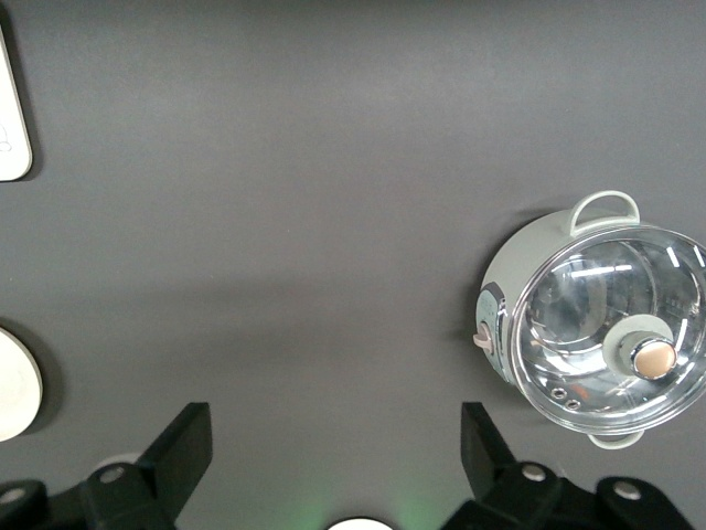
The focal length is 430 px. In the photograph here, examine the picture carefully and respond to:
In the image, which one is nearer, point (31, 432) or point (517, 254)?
point (517, 254)

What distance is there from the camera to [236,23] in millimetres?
500

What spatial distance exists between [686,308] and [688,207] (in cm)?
15.8

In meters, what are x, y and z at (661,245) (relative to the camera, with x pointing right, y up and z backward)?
(0.331, 0.023, -0.457)

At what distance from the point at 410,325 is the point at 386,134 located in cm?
25.8

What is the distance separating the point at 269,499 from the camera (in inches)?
26.70

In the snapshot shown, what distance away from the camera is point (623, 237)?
1.458 feet

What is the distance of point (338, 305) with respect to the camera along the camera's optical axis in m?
0.591

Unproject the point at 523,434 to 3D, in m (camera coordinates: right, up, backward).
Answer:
(0.253, -0.253, -0.641)

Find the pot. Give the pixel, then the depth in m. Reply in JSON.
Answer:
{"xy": [590, 319], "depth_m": 0.533}

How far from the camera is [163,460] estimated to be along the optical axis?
0.383 ft

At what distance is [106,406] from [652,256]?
761 millimetres

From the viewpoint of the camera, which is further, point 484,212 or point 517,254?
point 484,212

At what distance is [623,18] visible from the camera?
0.493 meters

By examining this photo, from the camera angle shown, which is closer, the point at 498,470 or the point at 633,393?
the point at 498,470

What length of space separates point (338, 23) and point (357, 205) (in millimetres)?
216

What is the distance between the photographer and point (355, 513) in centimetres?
68.3

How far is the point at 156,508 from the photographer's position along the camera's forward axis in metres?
0.089
